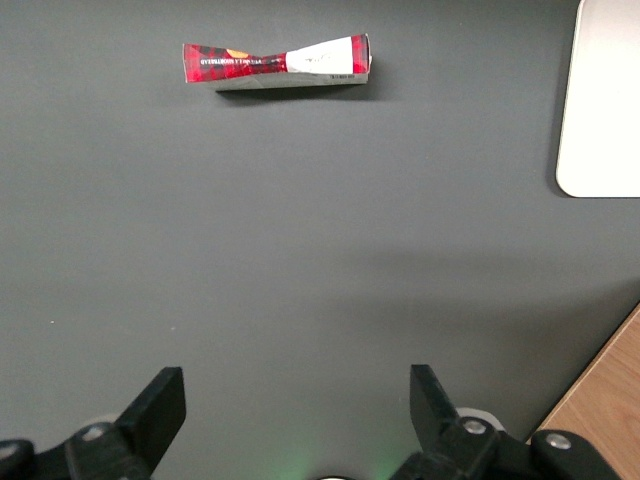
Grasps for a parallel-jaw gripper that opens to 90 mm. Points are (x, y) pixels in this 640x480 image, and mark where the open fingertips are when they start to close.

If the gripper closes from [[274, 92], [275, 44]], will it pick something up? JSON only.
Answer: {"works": true}

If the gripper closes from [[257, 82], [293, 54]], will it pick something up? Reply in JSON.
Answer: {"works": false, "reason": "too_narrow"}

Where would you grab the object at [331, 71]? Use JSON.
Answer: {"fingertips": [[272, 41], [283, 96]]}

